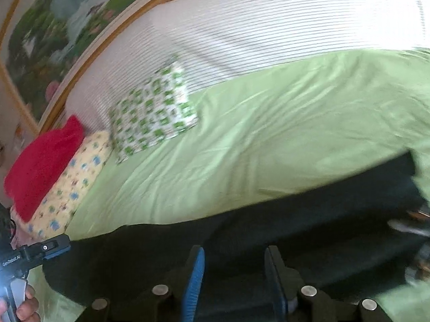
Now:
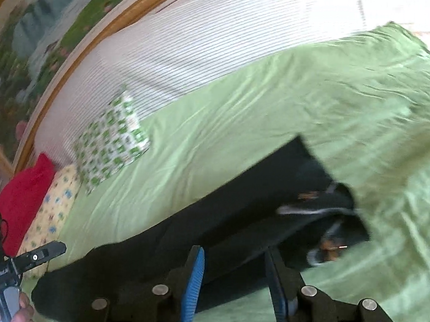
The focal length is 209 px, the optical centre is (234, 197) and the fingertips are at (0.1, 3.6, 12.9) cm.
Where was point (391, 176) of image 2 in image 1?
out of view
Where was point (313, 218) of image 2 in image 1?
[420, 239]
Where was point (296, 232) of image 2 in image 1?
[400, 249]
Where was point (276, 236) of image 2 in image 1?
[384, 249]
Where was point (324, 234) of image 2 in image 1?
[417, 253]
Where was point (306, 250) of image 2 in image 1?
[404, 268]
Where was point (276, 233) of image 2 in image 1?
[385, 247]
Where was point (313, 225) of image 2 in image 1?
[414, 243]
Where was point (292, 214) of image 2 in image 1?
[409, 233]
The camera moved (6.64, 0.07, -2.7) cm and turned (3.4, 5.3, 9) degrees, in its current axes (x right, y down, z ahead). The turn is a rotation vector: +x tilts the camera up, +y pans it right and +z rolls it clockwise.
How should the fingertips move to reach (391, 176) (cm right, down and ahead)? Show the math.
Match in image 1: out of view, so can't triangulate
Depth ≈ 14.4 cm
Right of the camera ≈ 13.9 cm
Down from the camera ≈ -1.8 cm
From the fingertips = (right, down, depth) - fingertips = (13.9, -1.8, 14.4) - (0.1, 3.6, 12.9) = (13.8, -5.4, 1.5) cm
Between the fingers? no
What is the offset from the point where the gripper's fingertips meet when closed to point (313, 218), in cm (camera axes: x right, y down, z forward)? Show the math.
Match in image 1: (420, 239)
Lens distortion: too large to triangulate
Depth ≈ 13.6 cm
Right of the camera ≈ 5.4 cm
Down from the camera ≈ 1.5 cm
From the fingertips = (right, down, depth) - fingertips = (5.4, 1.5, 13.6) - (0.1, 3.6, 12.9) = (5.3, -2.1, 0.7) cm
Between the fingers? no
